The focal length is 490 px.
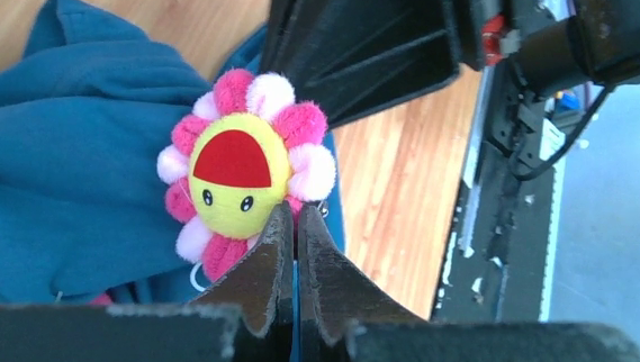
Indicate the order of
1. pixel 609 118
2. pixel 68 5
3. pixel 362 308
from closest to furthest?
pixel 362 308, pixel 68 5, pixel 609 118

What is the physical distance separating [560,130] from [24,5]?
0.49 m

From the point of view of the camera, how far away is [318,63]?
0.512 ft

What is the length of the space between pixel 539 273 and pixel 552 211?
0.221 feet

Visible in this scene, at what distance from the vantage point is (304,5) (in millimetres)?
144

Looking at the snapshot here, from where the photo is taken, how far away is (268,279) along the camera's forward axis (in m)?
0.09

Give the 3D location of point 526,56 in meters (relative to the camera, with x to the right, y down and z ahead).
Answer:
(0.194, -0.117, 0.456)

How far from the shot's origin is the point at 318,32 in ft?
0.47

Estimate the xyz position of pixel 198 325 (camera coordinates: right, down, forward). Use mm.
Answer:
(-8, 10, 34)

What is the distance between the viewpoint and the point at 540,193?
0.47m

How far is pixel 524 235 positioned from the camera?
1.440 feet

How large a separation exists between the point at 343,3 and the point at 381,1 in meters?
0.01

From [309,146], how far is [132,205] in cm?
7.8

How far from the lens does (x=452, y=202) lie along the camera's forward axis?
15.77 inches

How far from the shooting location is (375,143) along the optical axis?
363 millimetres

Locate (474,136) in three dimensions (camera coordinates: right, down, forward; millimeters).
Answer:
(135, -39, 431)

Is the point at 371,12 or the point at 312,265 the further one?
the point at 371,12

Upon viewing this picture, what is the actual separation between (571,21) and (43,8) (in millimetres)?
413

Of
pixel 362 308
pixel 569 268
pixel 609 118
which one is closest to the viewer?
pixel 362 308

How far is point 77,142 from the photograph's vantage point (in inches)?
6.84

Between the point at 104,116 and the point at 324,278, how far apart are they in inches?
5.09

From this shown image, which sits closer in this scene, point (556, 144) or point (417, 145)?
point (417, 145)

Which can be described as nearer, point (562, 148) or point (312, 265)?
point (312, 265)
